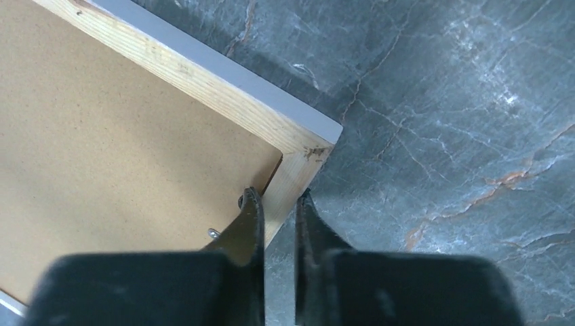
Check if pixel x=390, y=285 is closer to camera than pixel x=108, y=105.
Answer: yep
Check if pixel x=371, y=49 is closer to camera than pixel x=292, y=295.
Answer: nope
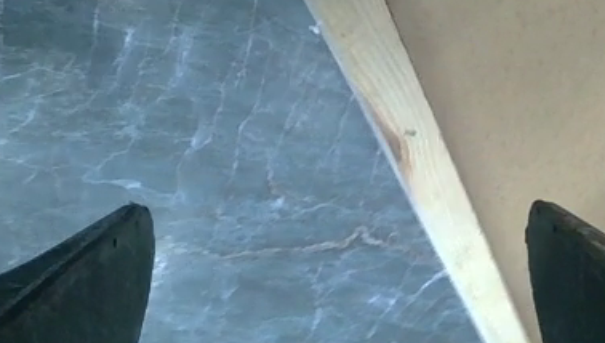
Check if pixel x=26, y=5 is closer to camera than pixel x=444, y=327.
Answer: yep
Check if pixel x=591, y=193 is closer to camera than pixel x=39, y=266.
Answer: nope
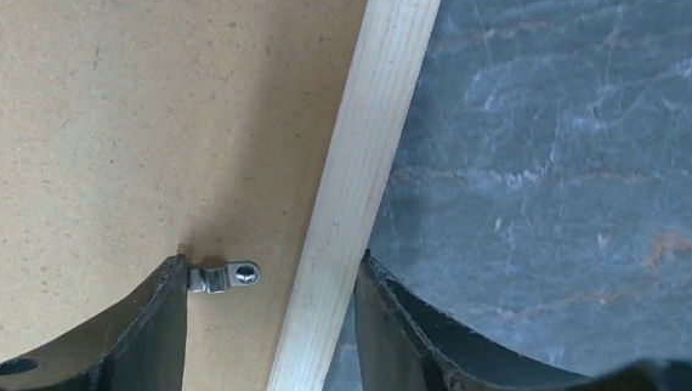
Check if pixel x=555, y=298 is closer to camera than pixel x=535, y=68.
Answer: nope
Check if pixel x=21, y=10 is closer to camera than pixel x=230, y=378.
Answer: yep
